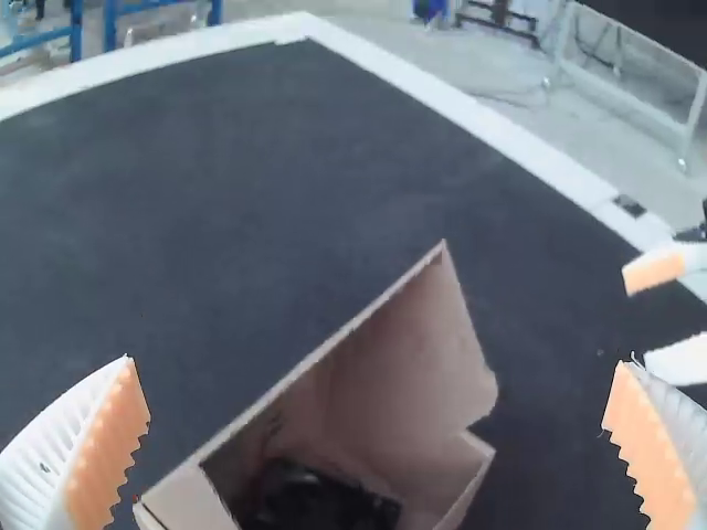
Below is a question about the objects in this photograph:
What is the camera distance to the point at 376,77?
99.0cm

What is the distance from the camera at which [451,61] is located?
339.3 centimetres

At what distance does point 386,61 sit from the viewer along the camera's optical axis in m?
1.065

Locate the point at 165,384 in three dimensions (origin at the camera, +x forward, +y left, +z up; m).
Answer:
(0.460, 0.175, -0.088)

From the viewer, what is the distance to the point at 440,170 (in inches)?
30.73

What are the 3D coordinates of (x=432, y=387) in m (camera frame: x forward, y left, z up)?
(0.354, -0.030, -0.065)

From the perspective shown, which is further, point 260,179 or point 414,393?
point 260,179

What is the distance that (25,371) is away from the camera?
17.14 inches

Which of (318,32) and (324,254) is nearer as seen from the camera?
(324,254)

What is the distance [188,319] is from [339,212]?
0.226 metres

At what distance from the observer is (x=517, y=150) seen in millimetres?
876

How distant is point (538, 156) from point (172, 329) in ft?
1.978

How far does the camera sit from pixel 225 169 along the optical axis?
70.4cm

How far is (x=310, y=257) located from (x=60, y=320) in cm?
26.2

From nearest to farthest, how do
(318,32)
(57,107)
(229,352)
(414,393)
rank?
1. (414,393)
2. (229,352)
3. (57,107)
4. (318,32)

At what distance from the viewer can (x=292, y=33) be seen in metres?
1.119

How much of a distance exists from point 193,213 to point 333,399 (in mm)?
306

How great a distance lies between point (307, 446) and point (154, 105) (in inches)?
23.44

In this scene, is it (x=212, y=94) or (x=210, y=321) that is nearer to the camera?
(x=210, y=321)

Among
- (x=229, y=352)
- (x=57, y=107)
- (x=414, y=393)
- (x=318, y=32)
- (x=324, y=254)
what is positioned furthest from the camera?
(x=318, y=32)

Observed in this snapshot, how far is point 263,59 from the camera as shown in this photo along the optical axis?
0.988 metres

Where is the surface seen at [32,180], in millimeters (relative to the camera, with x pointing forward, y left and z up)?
(637, 437, 120)

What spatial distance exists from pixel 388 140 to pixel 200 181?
0.273m
